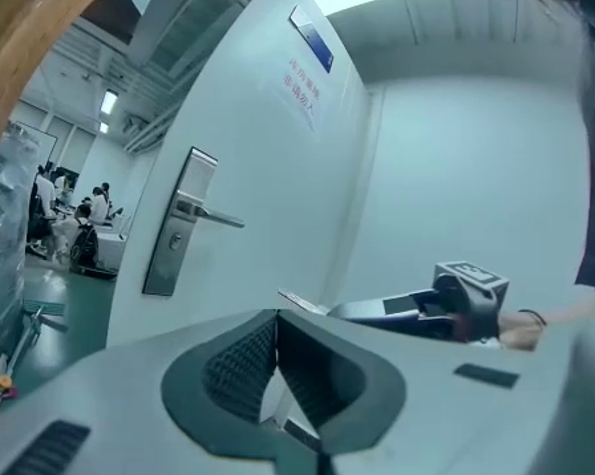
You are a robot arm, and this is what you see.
[request] Estimate the camera's range to the lock plate. Measure in cm. Just the number. If something is missing from the image, reply "N/A".
[reply] 39.1
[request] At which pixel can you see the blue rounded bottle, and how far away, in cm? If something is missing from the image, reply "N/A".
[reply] N/A
[request] Work out which of the spot at pixel [96, 272] and the spot at pixel [222, 102] is closer to the camera.
[reply] spot at pixel [222, 102]
